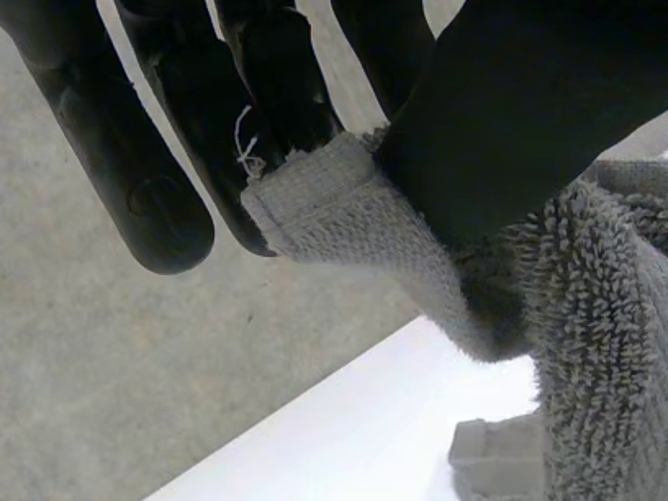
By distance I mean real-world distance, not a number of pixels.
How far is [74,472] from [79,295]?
180mm

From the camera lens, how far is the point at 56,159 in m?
0.637

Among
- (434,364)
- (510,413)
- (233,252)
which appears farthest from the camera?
(233,252)

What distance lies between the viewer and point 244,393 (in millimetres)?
684

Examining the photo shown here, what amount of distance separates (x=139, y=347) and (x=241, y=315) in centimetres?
10.8

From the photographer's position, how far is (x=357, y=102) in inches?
27.68

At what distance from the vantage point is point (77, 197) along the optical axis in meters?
0.642

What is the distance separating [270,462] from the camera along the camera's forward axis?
0.572 m

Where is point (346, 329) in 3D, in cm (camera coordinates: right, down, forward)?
(1.4, 8.8, 70.7)

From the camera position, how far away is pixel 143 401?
0.661m

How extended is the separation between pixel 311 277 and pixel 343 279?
3.5 cm

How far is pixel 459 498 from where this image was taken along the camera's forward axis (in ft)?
1.201

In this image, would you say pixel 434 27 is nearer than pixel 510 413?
No

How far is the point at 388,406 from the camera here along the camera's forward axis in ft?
1.771

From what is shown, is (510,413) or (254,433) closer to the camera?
(510,413)

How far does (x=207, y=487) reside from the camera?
59.8 cm

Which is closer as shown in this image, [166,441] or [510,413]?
[510,413]

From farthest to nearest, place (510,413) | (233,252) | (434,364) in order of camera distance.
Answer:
(233,252), (434,364), (510,413)

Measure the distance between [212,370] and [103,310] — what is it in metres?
0.126

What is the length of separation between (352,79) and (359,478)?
0.427 meters

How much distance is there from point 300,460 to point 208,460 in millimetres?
165

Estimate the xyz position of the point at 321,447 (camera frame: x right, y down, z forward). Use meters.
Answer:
(-0.010, 0.166, 0.537)

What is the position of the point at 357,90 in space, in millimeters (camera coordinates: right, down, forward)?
(26, -174, 703)
